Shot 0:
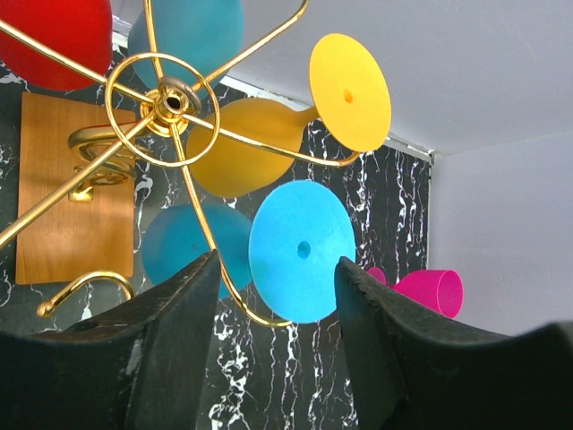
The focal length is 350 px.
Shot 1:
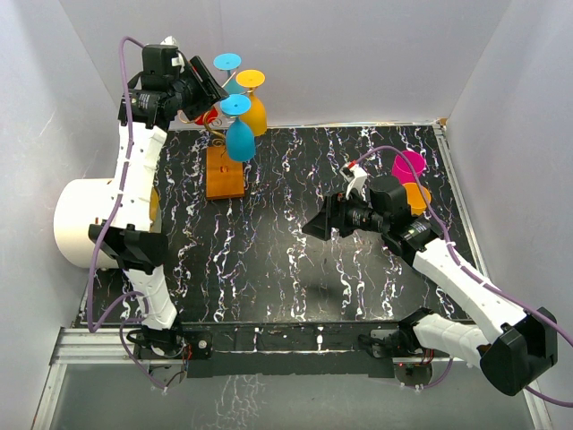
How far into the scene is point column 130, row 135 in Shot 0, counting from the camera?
16.3 centimetres
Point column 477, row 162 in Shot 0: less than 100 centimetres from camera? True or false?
True
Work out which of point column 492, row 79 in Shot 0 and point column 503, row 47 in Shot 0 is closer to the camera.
Point column 503, row 47 in Shot 0
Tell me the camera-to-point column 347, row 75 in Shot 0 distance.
22.0 centimetres
